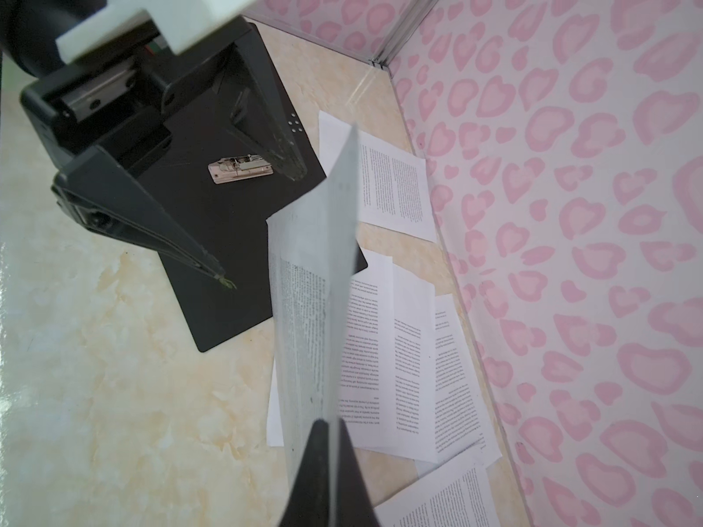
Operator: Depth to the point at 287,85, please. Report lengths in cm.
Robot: Estimated at 56.0 centimetres.
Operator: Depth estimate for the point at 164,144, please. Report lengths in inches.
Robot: I'd say 6.8 inches.
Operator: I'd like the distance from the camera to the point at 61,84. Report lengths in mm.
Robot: The depth is 109 millimetres.
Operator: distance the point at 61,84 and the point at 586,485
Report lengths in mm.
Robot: It's about 794 millimetres.
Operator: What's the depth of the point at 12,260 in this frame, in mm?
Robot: 265 millimetres.
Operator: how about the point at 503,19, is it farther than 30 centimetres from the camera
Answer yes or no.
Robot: yes
